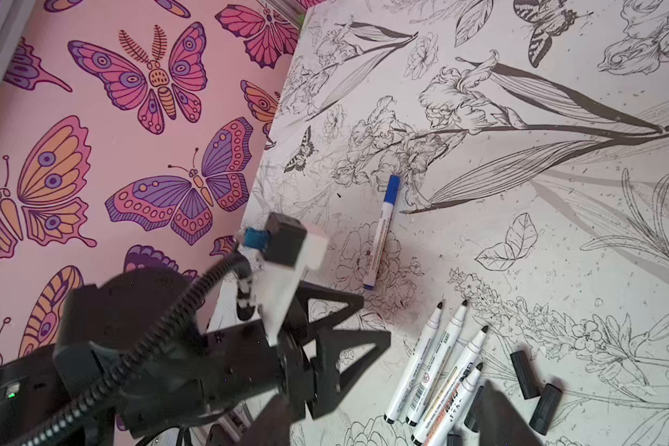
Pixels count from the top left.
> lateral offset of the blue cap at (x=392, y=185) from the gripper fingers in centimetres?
Best guess: 1.6 cm to the right.
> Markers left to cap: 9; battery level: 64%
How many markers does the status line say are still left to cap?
There are 9 markers left to cap.
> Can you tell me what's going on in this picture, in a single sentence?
A black robotic gripper hovers over a white surface printed with line-drawn flowers, where some markers and loose caps lie beside a pink area with a colourful winged-insect pattern.
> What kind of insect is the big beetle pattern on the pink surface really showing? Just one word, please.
Butterflies
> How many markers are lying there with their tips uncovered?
Four markers
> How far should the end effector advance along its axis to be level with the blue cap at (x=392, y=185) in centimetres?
Close to 35.8 cm.
